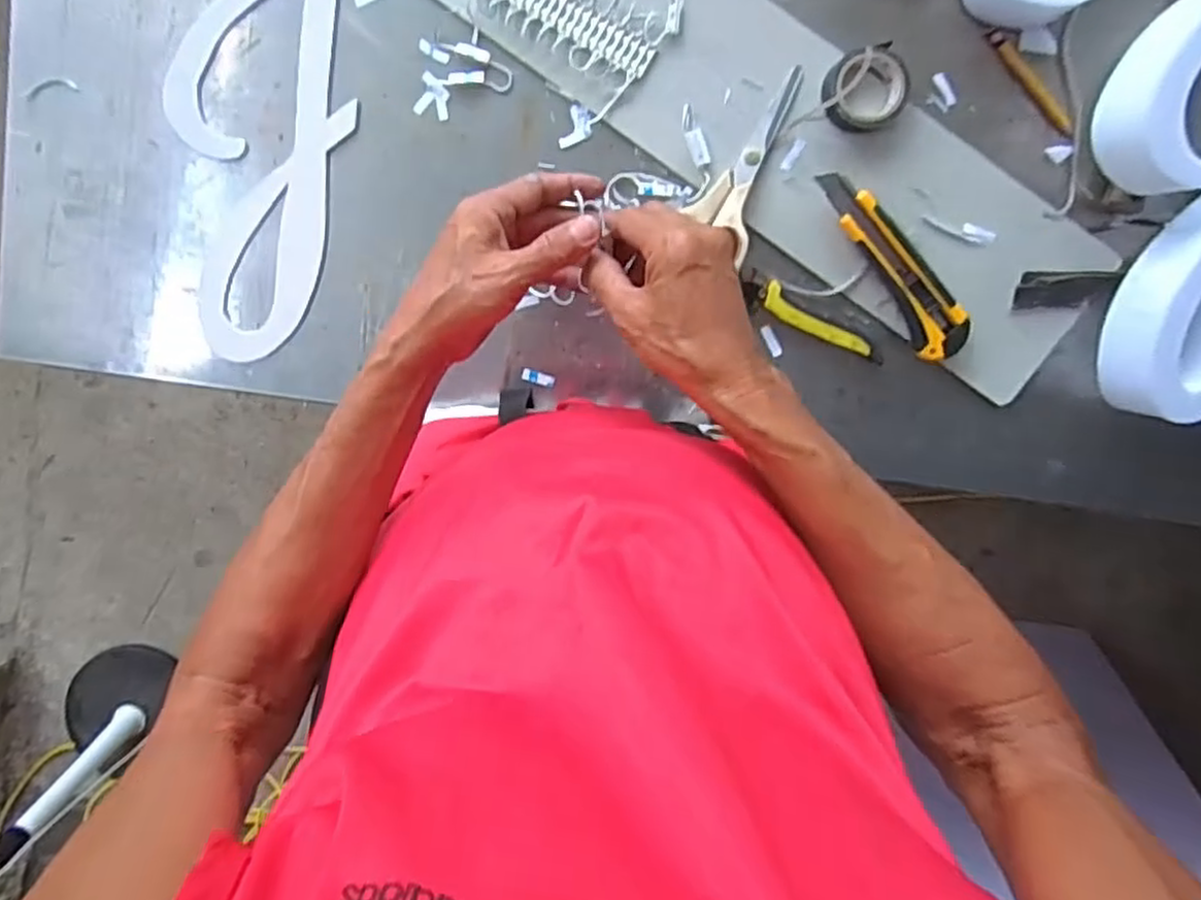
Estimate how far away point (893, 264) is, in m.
0.540
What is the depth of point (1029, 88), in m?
0.536
